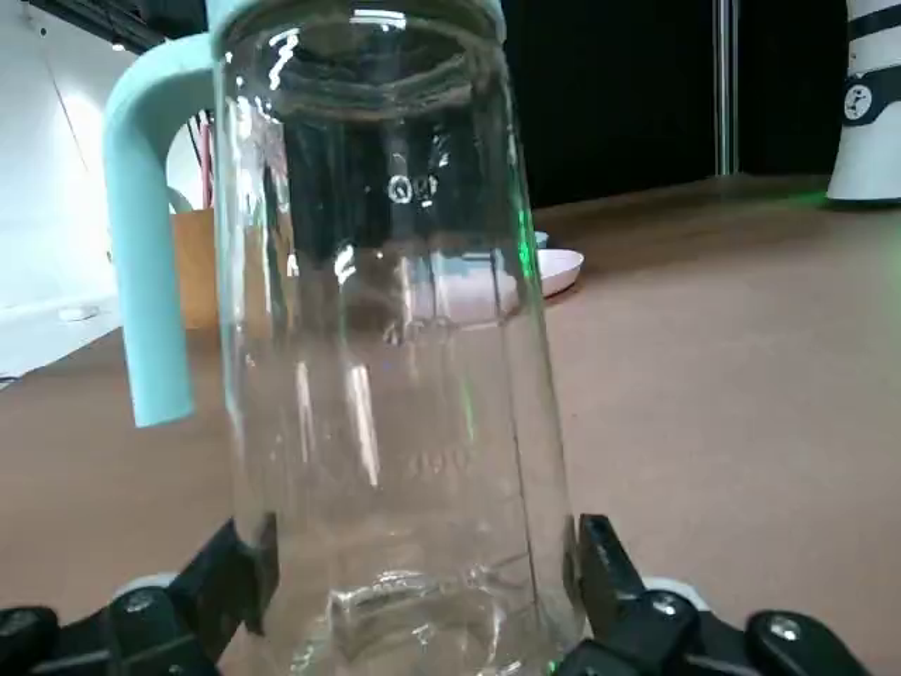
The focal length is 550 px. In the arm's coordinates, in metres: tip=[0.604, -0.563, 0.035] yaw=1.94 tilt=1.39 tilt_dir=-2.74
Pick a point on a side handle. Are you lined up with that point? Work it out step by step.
Side handle: pixel (142, 238)
Where the gripper would land if lowered straight down: (424, 522)
Offset right in the picture ≈ -0.065 m
Offset up in the picture ≈ 0.023 m
Picture right, in the arm's axes = (cos(yaw), sin(yaw)) = (cos(1.94), sin(1.94)) = (-0.361, 0.933)
Picture up, in the arm's axes = (-sin(yaw), cos(yaw)) = (-0.933, -0.361)
Move = offset right * picture right + offset up * picture up = -0.065 * (-0.361, 0.933) + 0.023 * (-0.933, -0.361) = (0.002, -0.069) m
New position = tip + move = (0.604, -0.563) + (0.002, -0.069) = (0.606, -0.632) m
Length of the move = sqrt(0.002^2 + (-0.069)^2) = 0.069 m
Lined up (within 0.02 m)? 0.069 >= 0.02, so no
